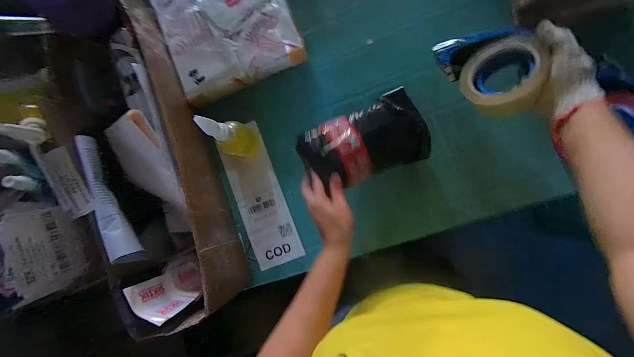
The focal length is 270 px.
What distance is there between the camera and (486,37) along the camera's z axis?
39.7cm

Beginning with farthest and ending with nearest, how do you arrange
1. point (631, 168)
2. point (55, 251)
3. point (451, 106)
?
point (451, 106)
point (55, 251)
point (631, 168)

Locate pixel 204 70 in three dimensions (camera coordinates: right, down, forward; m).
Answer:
(-0.221, -0.211, 0.522)

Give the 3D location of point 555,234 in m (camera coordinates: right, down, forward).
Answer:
(0.380, 0.089, 0.423)

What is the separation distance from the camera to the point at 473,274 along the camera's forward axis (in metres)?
0.487

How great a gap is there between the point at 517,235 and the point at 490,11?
391mm

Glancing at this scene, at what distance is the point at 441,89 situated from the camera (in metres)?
0.503

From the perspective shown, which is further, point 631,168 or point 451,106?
point 451,106

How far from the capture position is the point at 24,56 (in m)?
0.462

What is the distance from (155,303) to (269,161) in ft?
1.028

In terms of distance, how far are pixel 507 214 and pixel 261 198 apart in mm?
458

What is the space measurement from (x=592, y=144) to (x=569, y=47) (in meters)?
0.128

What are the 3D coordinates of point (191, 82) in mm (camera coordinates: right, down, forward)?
(-248, -189, 524)

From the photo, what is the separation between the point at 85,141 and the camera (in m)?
0.435

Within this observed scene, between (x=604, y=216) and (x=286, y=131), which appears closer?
(x=604, y=216)

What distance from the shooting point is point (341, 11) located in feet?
1.772

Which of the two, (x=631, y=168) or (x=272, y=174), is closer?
(x=631, y=168)

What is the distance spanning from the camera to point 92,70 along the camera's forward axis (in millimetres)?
499

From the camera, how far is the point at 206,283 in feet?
1.331

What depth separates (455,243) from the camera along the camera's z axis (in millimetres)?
511

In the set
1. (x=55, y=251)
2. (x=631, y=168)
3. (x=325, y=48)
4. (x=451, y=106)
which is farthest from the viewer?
(x=325, y=48)

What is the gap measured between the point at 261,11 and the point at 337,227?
0.435m

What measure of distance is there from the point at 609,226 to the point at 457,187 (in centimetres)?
24.4
